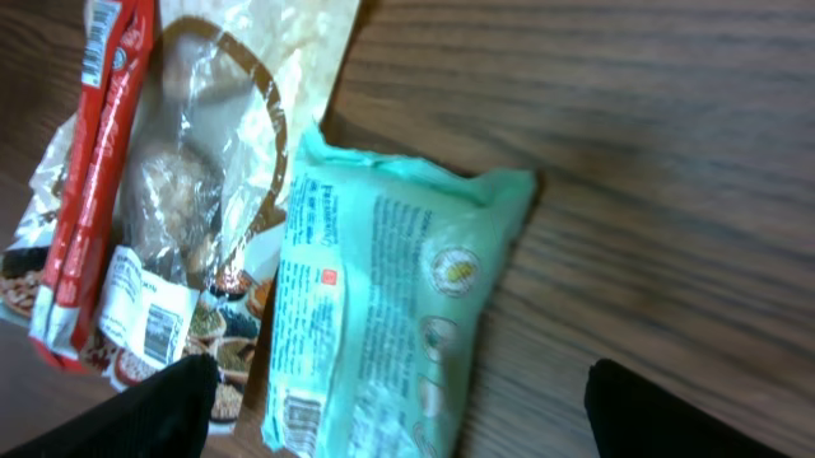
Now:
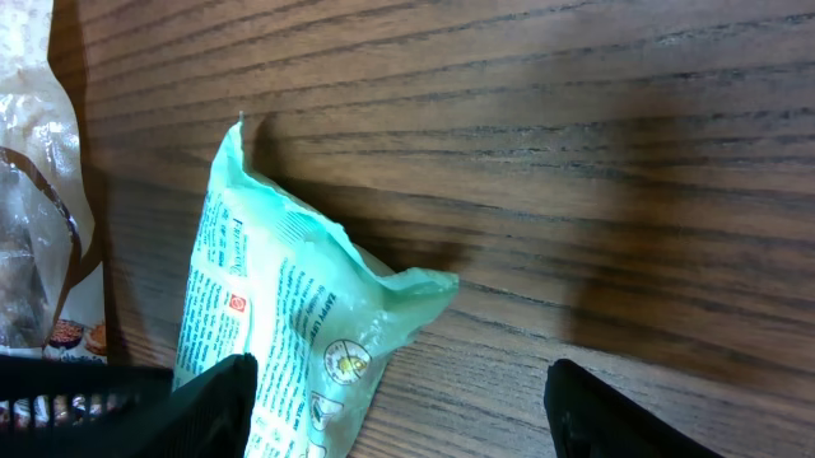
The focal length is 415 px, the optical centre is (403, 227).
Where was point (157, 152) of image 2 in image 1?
[438, 116]
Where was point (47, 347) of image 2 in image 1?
[205, 293]
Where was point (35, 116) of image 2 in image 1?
[305, 38]
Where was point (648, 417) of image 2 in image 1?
on the gripper
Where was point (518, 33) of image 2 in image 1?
out of view
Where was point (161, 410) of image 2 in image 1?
on the gripper
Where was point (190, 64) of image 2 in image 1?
[537, 36]
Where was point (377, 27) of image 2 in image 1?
out of view
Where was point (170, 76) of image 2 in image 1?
[499, 42]
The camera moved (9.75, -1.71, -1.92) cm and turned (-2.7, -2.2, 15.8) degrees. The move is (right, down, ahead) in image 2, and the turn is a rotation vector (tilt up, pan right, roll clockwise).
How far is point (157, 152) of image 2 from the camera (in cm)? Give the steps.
Match in image 1: (438, 116)
Lens distortion: small
With the camera's turn undone = (438, 116) rotated by (2.7, 2.2, -15.8) degrees = (420, 87)
Shift in x = 420 - 157 = 263 px
Pixels from centre = 420 - 403 = 17 px
Depth = (focal length · move right - pixels from centre · move ahead) / shift = (415 · 9.75 - 17 · (-1.92)) / 263 = (4046.25 - (-32.64)) / 263 = 4078.89 / 263 = 15.5 cm
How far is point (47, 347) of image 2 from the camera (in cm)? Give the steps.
Match in image 1: (205, 293)
Lens distortion: small
With the camera's turn undone = (205, 293) rotated by (2.7, 2.2, -15.8) degrees = (248, 320)
Shift in x = 248 - 47 = 201 px
Pixels from centre = 248 - 403 = -155 px
Depth = (focal length · move right - pixels from centre · move ahead) / shift = (415 · 9.75 - (-155) · (-1.92)) / 201 = (4046.25 - 297.6) / 201 = 3748.65 / 201 = 18.7 cm
